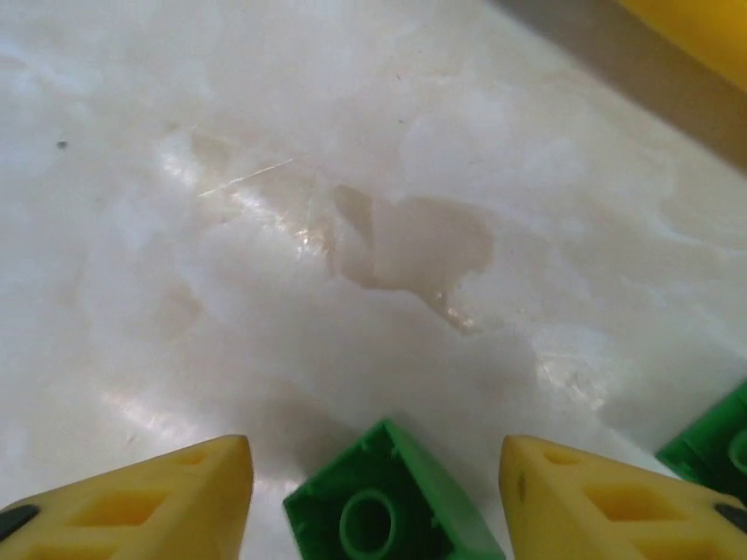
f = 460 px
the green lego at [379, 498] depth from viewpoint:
95 mm
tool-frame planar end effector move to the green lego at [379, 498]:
1 mm right, 9 mm down
